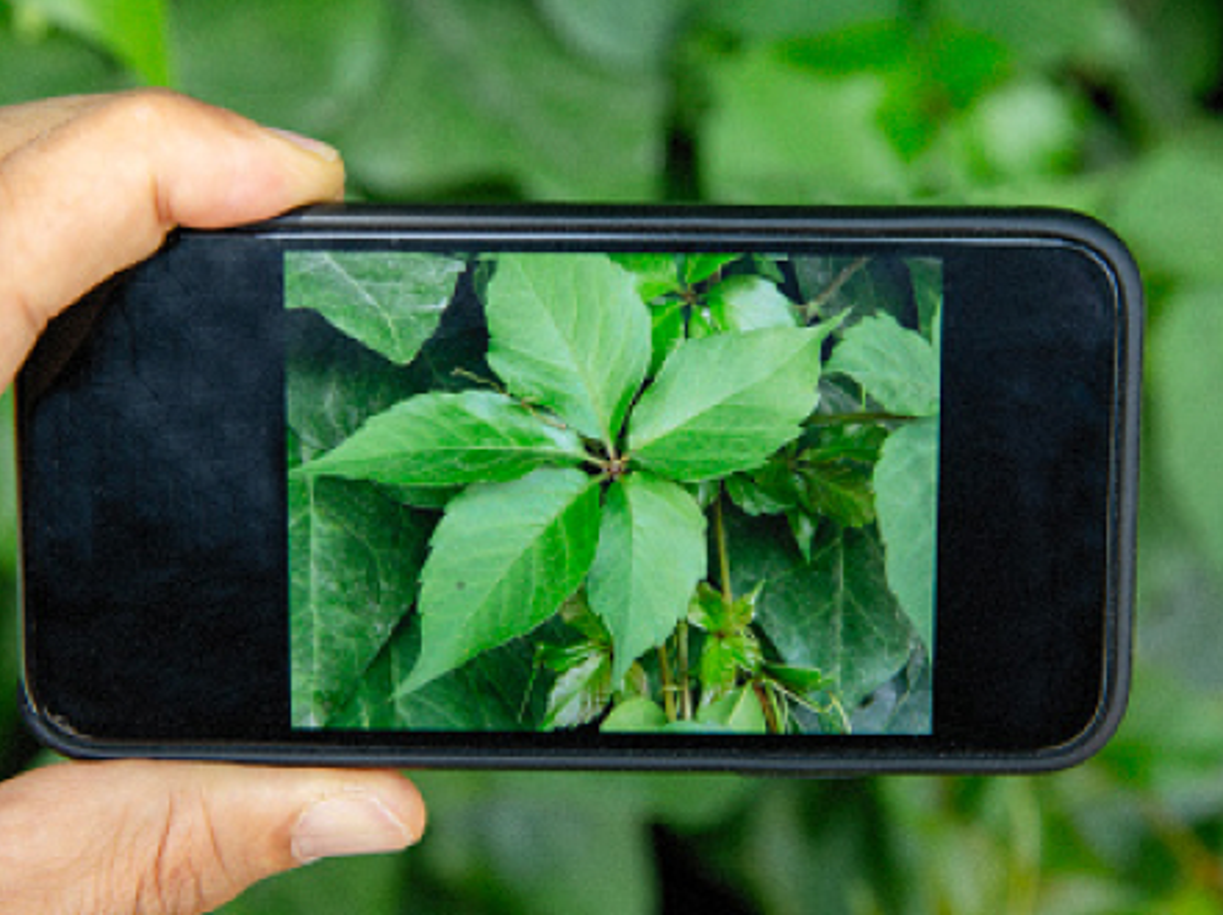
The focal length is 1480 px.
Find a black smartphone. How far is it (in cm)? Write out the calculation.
Position in the image: (592, 489)
Edge pixels: (26, 506), (1132, 472)
Apparent size = sqrt((1132 - 26)^2 + (506 - 472)^2) = 1107 px
Actual size: about 14.1 cm
Distance = focal length * actual size / apparent size = 1480 * 14.1 / 1107 = 18.9 cm
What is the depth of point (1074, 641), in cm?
19.2
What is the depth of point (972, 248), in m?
0.189
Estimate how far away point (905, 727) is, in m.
0.193
